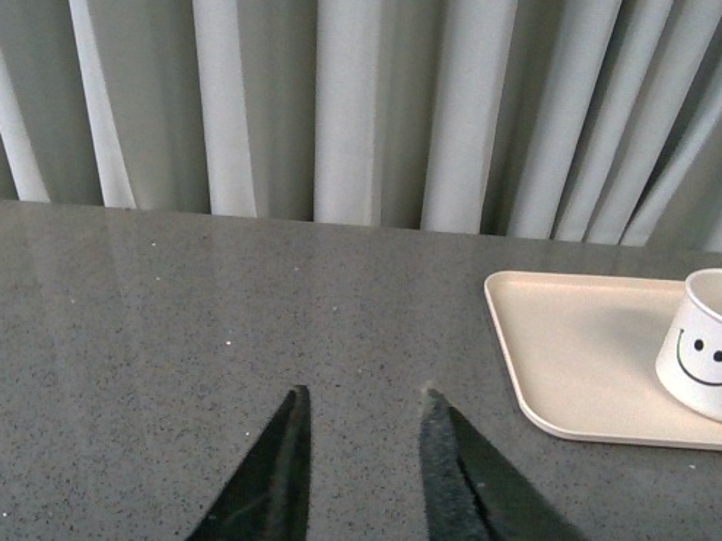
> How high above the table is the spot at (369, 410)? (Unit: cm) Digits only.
0.0
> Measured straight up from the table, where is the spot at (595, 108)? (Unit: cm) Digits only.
15.4
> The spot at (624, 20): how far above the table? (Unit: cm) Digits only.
24.0
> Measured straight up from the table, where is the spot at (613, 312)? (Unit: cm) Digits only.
0.0
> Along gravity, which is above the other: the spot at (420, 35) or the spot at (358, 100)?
spot at (420, 35)
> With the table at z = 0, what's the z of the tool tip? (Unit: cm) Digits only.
23.6
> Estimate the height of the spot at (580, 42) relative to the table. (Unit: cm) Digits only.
22.0
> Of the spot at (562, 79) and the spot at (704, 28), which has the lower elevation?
spot at (562, 79)
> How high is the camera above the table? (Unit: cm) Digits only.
30.7
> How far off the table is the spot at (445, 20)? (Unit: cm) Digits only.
23.0
